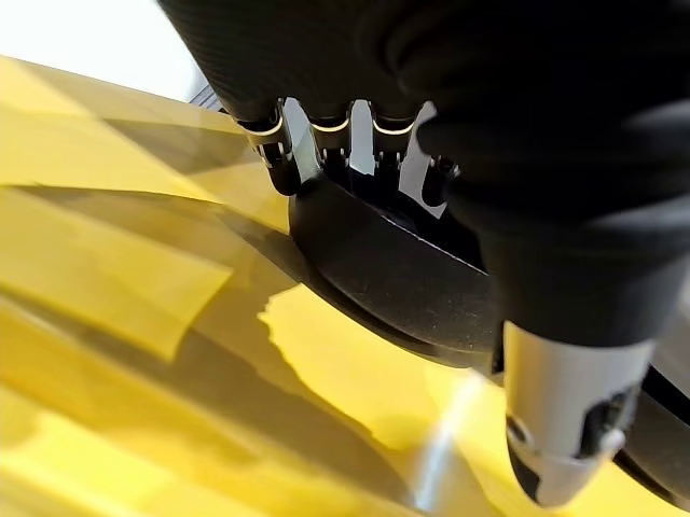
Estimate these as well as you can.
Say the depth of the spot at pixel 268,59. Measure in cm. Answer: 7.3
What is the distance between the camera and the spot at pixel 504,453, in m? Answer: 0.147
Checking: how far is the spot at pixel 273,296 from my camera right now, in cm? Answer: 14.0
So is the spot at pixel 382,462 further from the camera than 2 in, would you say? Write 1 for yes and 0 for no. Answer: 1
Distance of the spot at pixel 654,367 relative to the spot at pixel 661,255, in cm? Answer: 17.5
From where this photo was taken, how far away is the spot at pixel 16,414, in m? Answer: 0.072
